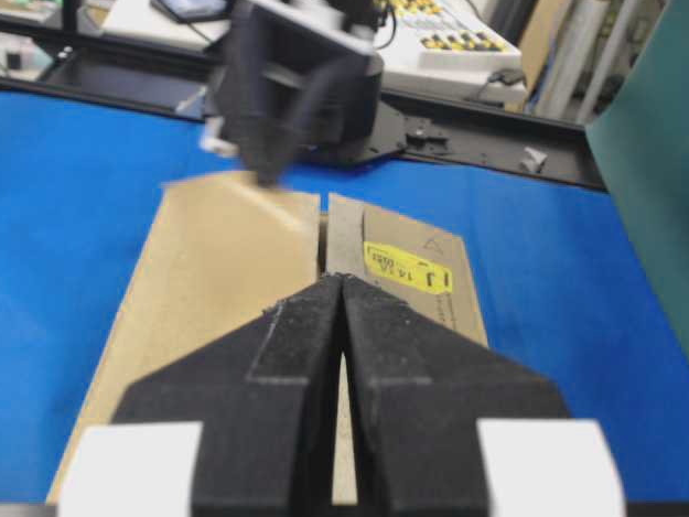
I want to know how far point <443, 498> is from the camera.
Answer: approximately 0.078 m
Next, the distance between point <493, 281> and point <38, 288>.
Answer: approximately 0.385 m
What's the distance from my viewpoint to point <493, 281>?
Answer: approximately 0.655 m
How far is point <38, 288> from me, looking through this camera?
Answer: approximately 0.538 m
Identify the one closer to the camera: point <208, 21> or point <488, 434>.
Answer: point <488, 434>
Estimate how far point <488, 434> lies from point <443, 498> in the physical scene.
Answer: approximately 0.010 m
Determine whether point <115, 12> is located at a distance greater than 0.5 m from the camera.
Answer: yes
